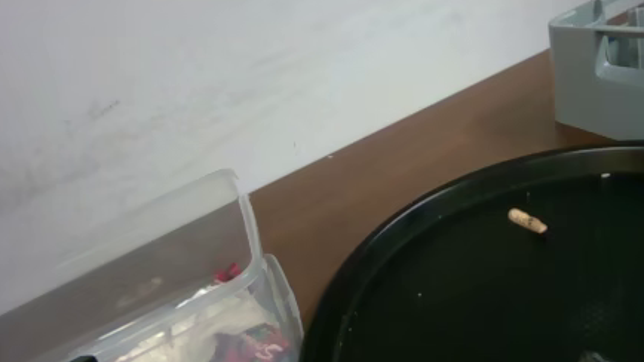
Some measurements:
Estimate the distance from the camera to point <94, 163>.
A. 314 mm
B. 576 mm
Answer:
B.
Tell me how far into the scene point <487, 198> sits, measured from the camera.
A. 828 mm
B. 423 mm
Answer:
B.
hey which is further back, point <40, 103> or point <483, 34>
A. point <483, 34>
B. point <40, 103>
Answer:
A.
Which is closer to where the photo was taken from, point <55, 198> or point <392, 209>?
A. point <55, 198>
B. point <392, 209>
Answer:
B.
